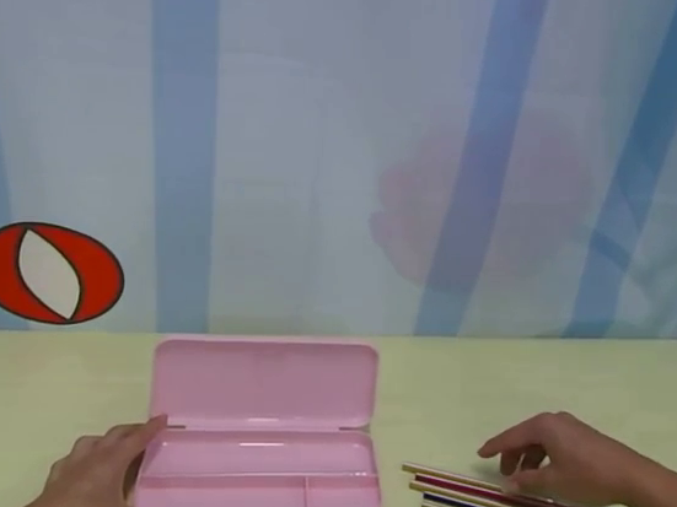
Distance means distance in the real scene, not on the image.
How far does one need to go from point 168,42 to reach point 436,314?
434 mm

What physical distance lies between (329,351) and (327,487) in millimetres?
122

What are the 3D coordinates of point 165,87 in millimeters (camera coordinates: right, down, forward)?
(-149, -158, 533)

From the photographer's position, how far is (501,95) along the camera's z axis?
1.879 feet

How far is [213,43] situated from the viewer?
515 mm

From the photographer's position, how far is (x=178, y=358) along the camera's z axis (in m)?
0.578

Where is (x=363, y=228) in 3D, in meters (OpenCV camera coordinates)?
(0.026, -0.030, 0.654)

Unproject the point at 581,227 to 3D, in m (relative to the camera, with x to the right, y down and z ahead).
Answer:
(0.268, -0.032, 0.701)

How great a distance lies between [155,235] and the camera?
24.77 inches

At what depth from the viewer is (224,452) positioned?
57.1cm

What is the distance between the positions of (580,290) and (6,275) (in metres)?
0.623

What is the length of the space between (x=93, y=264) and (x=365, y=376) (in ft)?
0.962

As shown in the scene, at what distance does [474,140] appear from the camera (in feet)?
1.960

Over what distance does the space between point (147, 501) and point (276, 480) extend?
0.102 metres

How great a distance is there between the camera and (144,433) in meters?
0.562

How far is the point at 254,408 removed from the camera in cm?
60.0

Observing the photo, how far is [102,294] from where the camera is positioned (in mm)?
664
